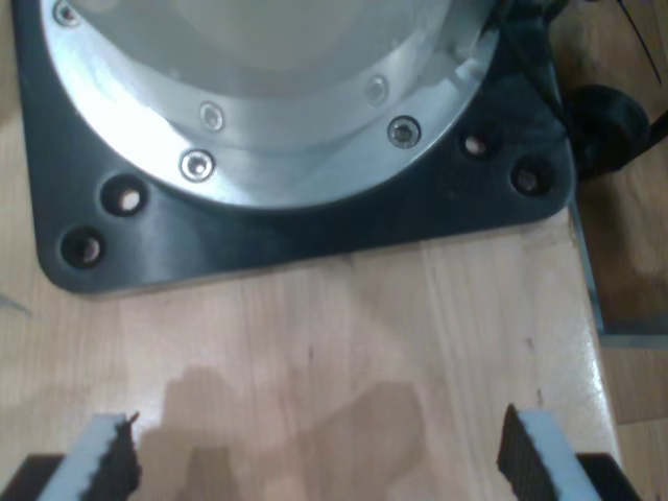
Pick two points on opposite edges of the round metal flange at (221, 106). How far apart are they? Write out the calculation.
True size ≈ 10.0 cm
Edge pixels: (72, 101), (460, 115)
Apparent size = √((460 − 72)² + (115 − 101)²) = 388 px
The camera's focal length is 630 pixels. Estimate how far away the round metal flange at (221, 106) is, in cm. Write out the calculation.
Depth = focal length × true size ÷ apparent size = 630 × 10.0 ÷ 388 = 16.2 cm
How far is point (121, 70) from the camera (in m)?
0.161
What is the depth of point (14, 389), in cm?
17.1
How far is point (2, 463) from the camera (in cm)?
16.9
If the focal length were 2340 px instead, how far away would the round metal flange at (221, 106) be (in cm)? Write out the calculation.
Depth = focal length × true size ÷ apparent size = 2340 × 10.0 ÷ 388 = 60.3 cm
